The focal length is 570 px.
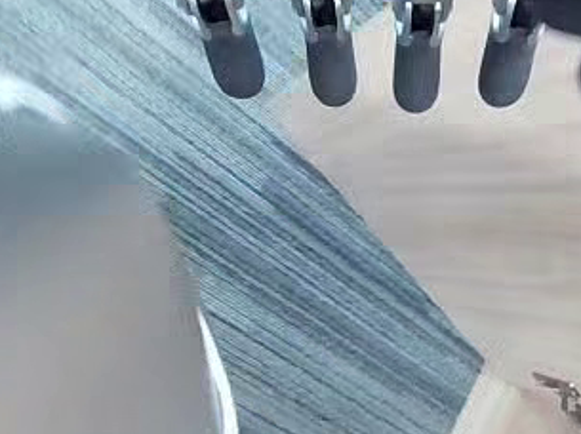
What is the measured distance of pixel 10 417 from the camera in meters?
0.14

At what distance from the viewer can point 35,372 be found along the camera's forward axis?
0.497 ft

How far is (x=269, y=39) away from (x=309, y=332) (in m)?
0.32

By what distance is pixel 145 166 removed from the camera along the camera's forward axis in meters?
0.60

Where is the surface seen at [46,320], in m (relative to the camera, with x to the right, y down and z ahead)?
(-0.060, 0.026, 0.162)

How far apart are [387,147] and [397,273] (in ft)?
0.88

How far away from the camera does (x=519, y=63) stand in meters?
0.14

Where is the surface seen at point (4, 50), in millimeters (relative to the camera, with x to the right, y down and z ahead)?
(-245, -148, 562)

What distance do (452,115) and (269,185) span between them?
12.35 inches

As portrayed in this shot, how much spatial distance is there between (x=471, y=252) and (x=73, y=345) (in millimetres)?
376

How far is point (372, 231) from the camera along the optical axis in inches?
26.32

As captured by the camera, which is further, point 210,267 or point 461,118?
point 210,267

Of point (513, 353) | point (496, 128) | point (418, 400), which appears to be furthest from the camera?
point (418, 400)

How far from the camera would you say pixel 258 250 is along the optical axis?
2.057 feet

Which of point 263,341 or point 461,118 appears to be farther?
point 263,341

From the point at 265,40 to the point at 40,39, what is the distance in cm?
20.9

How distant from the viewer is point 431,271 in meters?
0.58

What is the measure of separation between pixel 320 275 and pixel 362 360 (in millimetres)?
113

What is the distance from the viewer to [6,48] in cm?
56.2

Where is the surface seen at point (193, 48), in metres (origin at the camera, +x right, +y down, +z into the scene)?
(-0.095, -0.173, 0.613)

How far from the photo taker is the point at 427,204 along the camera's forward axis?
468 mm

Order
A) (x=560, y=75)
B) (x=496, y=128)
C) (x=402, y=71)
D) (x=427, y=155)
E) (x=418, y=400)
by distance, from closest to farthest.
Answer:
(x=402, y=71) < (x=560, y=75) < (x=496, y=128) < (x=427, y=155) < (x=418, y=400)

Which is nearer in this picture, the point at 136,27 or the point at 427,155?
the point at 427,155
